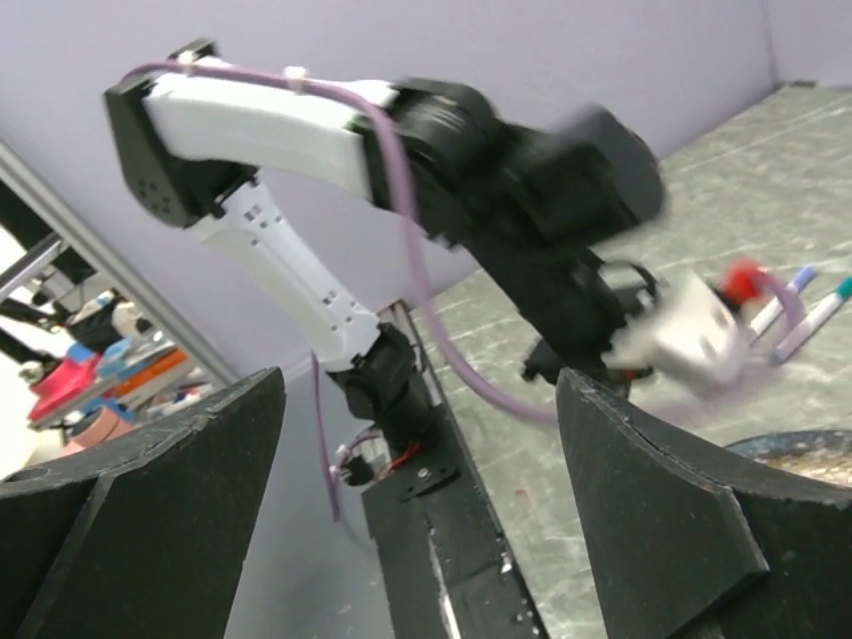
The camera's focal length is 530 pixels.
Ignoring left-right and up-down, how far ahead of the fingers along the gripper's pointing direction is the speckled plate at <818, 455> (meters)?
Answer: Around 0.089 m
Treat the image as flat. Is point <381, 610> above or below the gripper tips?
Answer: Below
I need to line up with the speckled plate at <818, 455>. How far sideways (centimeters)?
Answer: 29.1 cm right
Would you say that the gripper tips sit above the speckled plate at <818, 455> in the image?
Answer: Yes
